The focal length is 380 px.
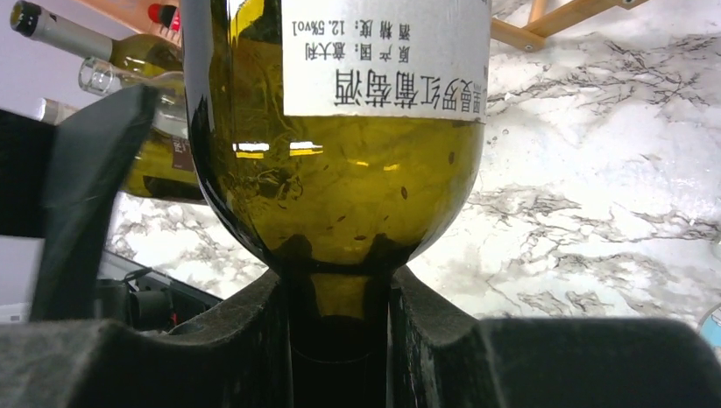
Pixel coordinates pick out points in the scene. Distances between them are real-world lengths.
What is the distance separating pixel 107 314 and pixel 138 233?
22.7 cm

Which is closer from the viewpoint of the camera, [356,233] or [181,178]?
[356,233]

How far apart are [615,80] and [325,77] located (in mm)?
373

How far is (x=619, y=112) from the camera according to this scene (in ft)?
1.109

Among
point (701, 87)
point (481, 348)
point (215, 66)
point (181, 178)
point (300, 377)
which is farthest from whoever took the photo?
point (181, 178)

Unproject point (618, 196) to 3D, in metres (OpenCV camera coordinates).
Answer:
(0.226, -0.006, 0.331)

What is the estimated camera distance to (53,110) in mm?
415

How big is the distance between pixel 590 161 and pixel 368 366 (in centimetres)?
33.0

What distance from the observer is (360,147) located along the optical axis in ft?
0.238

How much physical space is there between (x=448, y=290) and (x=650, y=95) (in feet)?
0.831

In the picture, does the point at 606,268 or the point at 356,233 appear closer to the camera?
the point at 356,233

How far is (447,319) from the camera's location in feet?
0.256

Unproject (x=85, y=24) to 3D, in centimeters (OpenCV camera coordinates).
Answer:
(-52.2, -34.0, 71.2)

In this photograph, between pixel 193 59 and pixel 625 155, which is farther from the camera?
pixel 625 155

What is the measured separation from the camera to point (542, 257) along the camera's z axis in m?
0.356

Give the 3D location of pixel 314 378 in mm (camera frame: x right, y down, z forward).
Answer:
(-13, 47, 101)

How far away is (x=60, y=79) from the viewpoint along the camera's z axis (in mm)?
694

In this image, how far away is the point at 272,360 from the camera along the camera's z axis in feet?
0.306

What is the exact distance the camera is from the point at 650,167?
1.057 ft

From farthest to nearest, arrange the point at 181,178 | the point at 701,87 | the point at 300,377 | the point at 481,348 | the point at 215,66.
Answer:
the point at 181,178 → the point at 701,87 → the point at 300,377 → the point at 215,66 → the point at 481,348

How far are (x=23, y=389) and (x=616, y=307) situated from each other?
39.0 centimetres

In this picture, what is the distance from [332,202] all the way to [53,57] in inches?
33.91

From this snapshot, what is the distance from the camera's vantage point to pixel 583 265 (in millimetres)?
339
